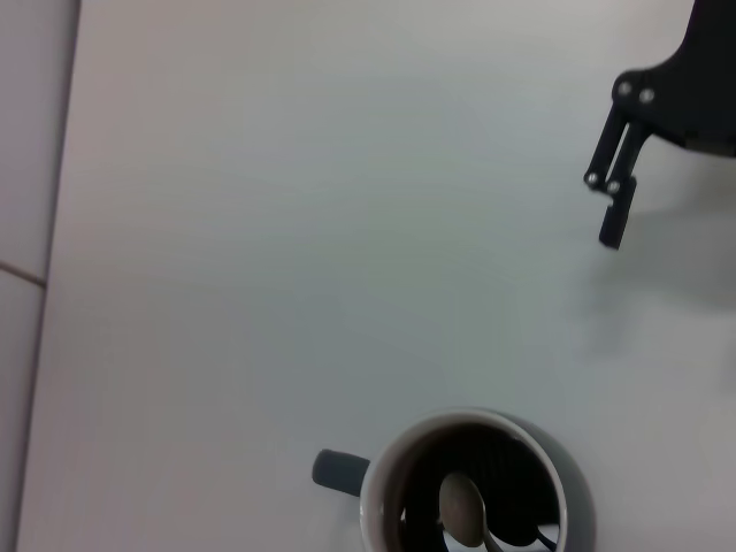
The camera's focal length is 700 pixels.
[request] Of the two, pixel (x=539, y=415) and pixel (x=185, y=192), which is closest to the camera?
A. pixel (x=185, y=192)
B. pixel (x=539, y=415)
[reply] B
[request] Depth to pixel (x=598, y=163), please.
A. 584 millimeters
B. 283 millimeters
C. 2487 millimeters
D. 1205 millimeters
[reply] B
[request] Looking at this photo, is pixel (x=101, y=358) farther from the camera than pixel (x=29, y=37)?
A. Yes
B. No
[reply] B
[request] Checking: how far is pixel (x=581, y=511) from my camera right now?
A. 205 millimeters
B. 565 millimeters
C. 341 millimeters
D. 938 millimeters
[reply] C
